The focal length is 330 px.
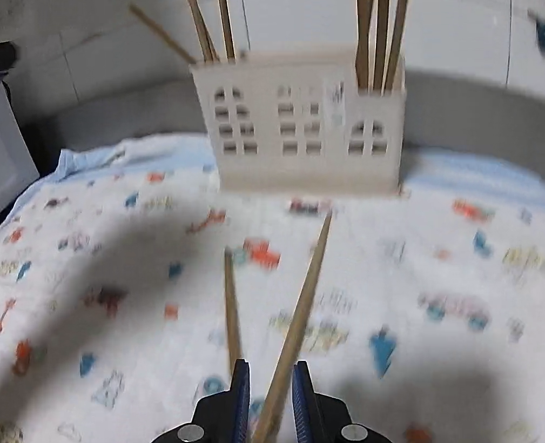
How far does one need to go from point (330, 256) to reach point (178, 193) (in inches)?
8.06

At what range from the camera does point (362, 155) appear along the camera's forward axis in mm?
305

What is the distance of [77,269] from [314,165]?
254 millimetres

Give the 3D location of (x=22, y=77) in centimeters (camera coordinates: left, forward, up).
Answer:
(48.8, 48.6, 32.3)

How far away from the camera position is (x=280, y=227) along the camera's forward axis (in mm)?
298

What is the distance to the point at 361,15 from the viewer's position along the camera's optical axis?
20.4 cm

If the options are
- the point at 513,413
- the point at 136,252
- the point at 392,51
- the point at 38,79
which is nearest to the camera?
the point at 513,413

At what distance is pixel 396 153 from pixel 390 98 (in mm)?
57

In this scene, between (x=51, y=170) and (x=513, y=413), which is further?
(x=51, y=170)

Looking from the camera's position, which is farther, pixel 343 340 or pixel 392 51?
pixel 392 51

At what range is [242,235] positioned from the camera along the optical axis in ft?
0.970

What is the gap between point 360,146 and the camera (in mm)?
300

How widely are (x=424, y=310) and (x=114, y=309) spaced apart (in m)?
0.234

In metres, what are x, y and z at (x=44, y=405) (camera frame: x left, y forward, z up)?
(0.165, 0.167, -0.121)

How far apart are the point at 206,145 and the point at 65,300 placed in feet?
0.899

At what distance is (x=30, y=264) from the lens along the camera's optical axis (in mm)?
309

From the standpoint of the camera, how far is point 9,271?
1.007ft

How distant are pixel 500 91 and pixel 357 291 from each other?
321 millimetres

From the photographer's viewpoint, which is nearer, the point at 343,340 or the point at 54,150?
the point at 343,340

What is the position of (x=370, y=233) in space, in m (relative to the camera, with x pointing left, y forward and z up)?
(-0.084, 0.278, -0.009)

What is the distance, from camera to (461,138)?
0.366 metres

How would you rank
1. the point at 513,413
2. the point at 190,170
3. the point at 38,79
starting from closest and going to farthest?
the point at 513,413 → the point at 190,170 → the point at 38,79

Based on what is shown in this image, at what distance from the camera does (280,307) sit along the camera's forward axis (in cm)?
22.3
